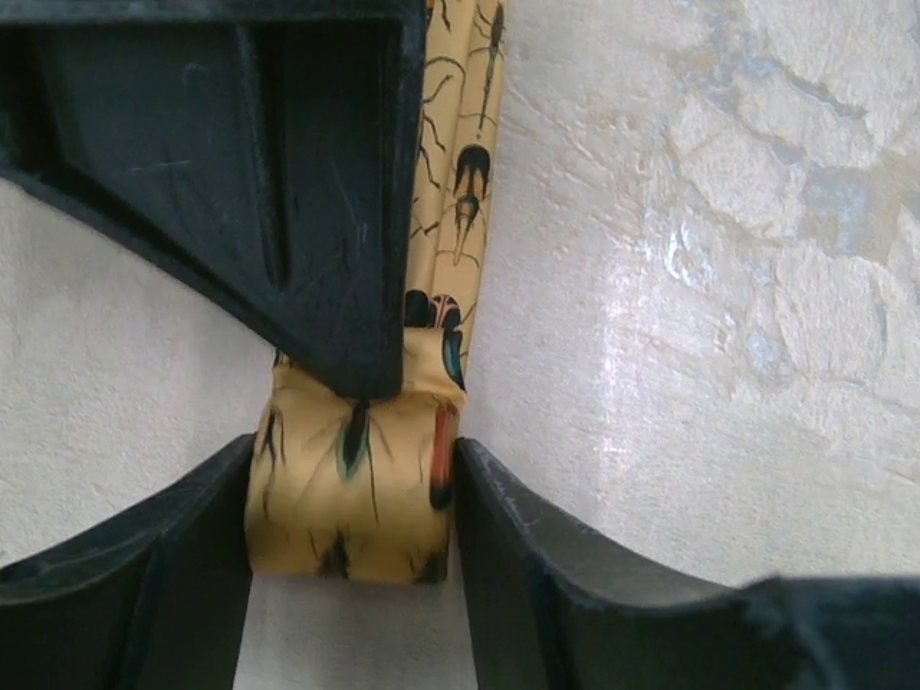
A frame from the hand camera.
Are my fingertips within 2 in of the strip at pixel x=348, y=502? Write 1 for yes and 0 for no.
1
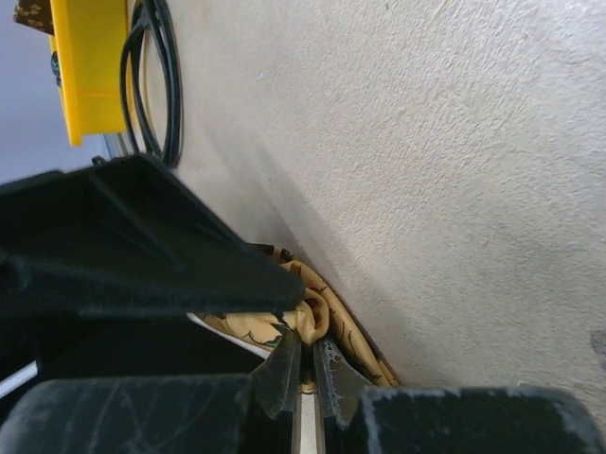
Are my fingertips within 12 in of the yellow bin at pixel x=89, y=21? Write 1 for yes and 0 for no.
0
